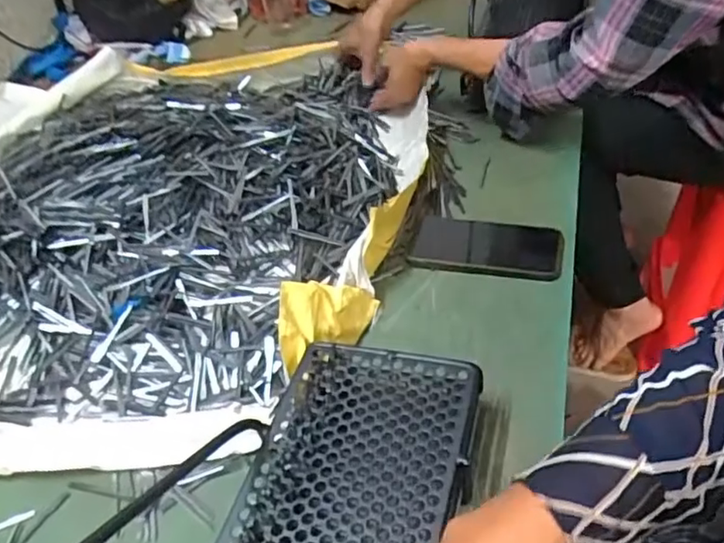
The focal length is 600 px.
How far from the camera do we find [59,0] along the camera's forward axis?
129.0 cm

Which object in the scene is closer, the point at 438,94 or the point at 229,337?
the point at 229,337

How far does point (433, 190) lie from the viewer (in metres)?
0.748

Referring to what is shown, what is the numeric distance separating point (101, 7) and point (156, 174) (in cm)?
65.5

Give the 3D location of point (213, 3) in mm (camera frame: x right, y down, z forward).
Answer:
(-311, -564, 1288)

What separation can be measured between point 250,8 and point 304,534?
1.253 metres

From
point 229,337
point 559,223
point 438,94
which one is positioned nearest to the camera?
point 229,337

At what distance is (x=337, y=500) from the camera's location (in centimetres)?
40.5

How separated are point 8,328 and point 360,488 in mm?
477

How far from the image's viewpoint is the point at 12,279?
0.690m

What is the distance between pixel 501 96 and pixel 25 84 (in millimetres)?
943

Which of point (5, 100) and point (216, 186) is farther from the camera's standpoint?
point (5, 100)

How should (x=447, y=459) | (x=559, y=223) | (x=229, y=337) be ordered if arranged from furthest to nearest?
(x=559, y=223), (x=229, y=337), (x=447, y=459)

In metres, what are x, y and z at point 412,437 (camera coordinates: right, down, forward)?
(0.037, 0.120, 0.431)

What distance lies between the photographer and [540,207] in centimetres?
70.7

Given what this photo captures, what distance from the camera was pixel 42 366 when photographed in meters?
0.631

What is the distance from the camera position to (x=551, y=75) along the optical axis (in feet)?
2.315

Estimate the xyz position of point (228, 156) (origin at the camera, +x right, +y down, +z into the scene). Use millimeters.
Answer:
(-170, -148, 781)

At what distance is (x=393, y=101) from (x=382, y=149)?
0.085 metres

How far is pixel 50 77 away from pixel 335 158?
74.0 cm

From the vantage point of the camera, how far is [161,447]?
0.526 metres

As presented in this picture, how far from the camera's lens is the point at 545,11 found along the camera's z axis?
1.338 metres

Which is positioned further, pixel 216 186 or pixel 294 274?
pixel 216 186
